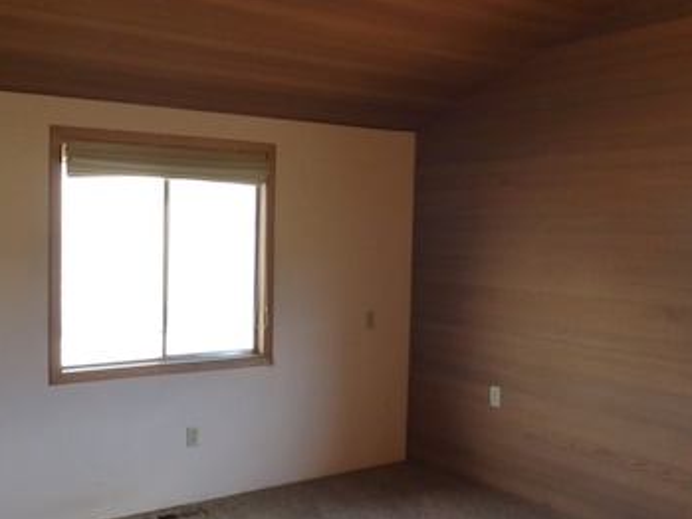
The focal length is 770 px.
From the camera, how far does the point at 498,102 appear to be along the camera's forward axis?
458 centimetres

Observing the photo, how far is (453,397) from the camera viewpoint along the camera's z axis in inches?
193

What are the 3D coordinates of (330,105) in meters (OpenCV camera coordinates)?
(-0.10, -0.89, 4.49)

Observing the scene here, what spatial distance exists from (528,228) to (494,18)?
3.94 feet

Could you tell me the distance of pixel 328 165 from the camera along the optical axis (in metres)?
4.77

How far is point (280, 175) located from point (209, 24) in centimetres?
133

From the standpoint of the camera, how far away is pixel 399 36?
12.5 feet

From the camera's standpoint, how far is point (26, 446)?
3.74m

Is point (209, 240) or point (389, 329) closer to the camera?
point (209, 240)

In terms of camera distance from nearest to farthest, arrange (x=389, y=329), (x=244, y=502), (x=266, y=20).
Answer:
(x=266, y=20) → (x=244, y=502) → (x=389, y=329)

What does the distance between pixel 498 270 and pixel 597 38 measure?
138cm

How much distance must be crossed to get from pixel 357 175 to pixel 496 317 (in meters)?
1.24

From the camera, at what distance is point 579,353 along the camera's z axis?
13.6 ft

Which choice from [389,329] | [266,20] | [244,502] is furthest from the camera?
[389,329]

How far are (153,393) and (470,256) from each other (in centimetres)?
206

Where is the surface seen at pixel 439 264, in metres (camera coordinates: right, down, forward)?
(0.59, 0.03, 4.99)

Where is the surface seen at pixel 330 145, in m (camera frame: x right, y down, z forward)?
(-0.10, -0.71, 4.77)

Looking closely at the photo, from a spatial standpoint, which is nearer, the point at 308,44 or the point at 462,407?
the point at 308,44

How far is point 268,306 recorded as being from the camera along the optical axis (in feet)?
14.9

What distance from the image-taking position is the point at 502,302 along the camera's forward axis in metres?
4.57

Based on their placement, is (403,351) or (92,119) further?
(403,351)

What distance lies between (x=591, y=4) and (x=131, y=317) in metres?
2.86

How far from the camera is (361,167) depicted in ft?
16.2
